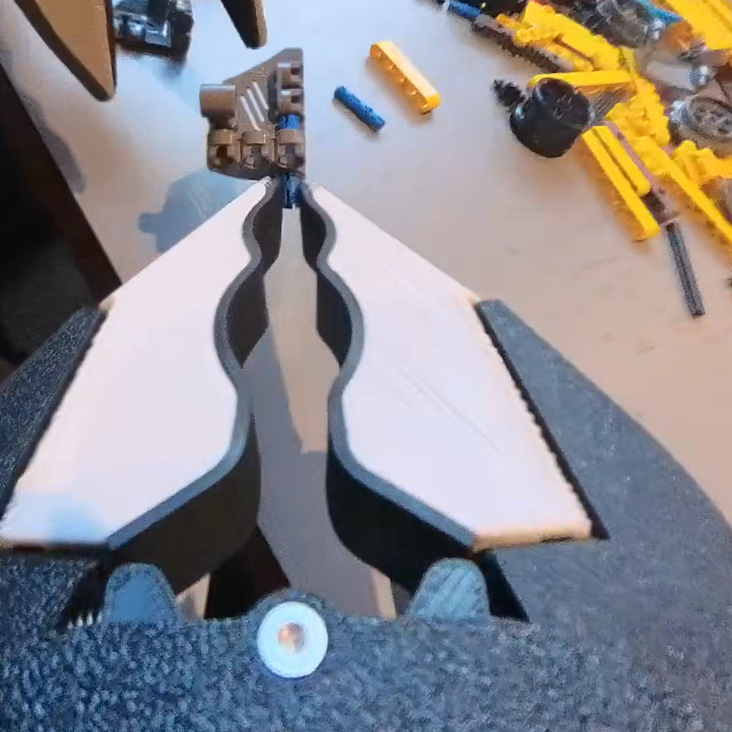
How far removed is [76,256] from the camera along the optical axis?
177 mm

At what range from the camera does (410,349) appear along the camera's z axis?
90 millimetres

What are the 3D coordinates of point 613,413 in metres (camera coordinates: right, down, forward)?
(0.031, 0.004, 0.085)

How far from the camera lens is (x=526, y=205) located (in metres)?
0.250

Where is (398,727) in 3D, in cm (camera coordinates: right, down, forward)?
(0.2, 2.6, 5.3)

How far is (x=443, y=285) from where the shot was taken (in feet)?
0.336

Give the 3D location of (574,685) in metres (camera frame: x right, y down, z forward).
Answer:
(0.016, 0.024, 0.057)

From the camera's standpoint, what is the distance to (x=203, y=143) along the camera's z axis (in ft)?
0.641

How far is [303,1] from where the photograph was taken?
246 millimetres

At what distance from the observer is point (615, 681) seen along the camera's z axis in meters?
0.058

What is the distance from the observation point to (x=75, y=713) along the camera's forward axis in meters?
0.051

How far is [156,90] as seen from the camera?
19.5 centimetres
